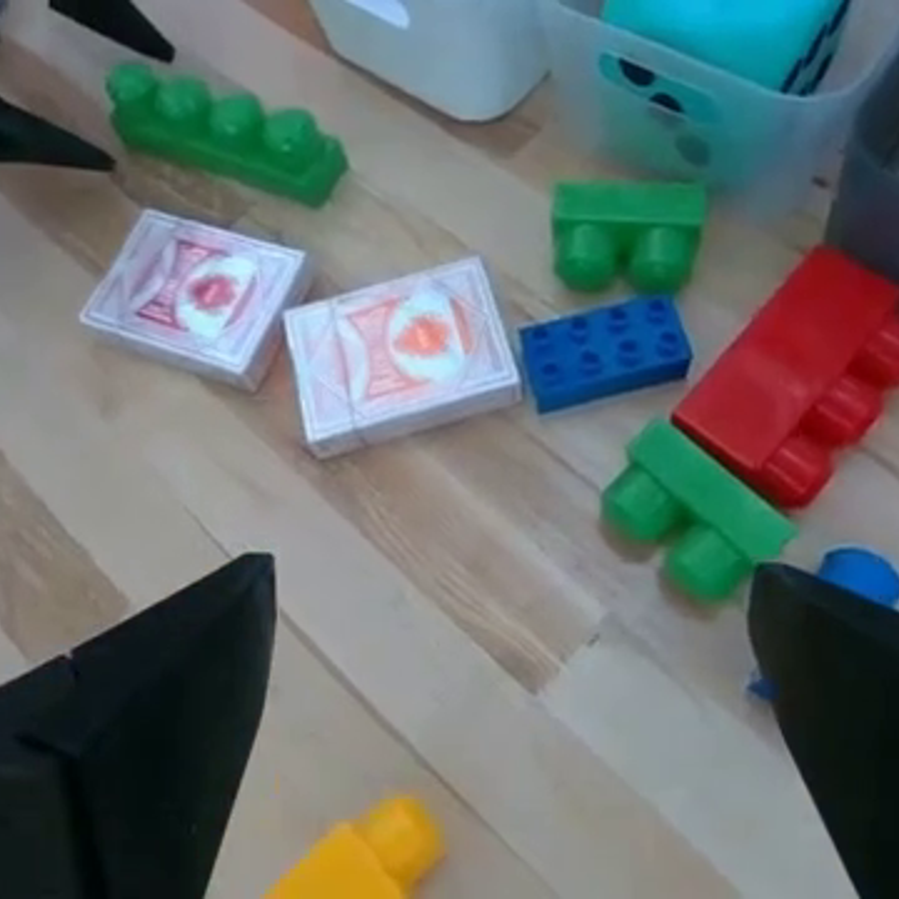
Q1. Which side of the photo, bottom or top, should a crop start from so that the green brick @ 265,148 disappears before the blue brick @ 608,350?
A1. Top

Q2. If a pointer moved straight across the picture from right to left, would it pass the blue brick @ 608,350 before the green brick @ 265,148?
A2. Yes

Q3. If this photo were rotated 90 degrees counterclockwise, would the green brick @ 265,148 be below or above the blue brick @ 608,350?
A3. Below

Q4. Ranking the objects by how close they appear to the image's bottom edge, closest first, does the green brick @ 265,148 rank above the blue brick @ 608,350?
A4. No

